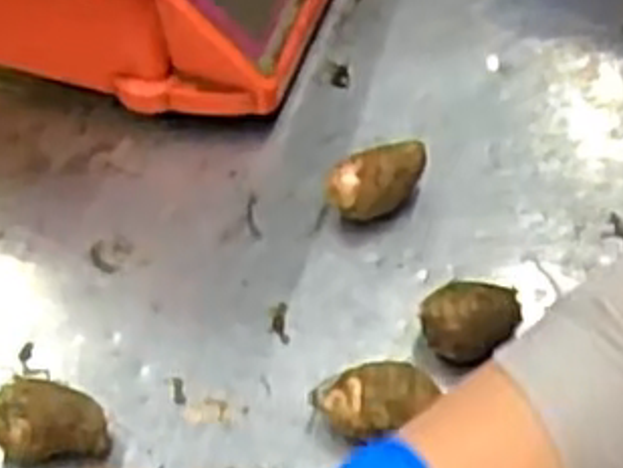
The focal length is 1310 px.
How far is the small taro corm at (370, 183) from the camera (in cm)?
61.5
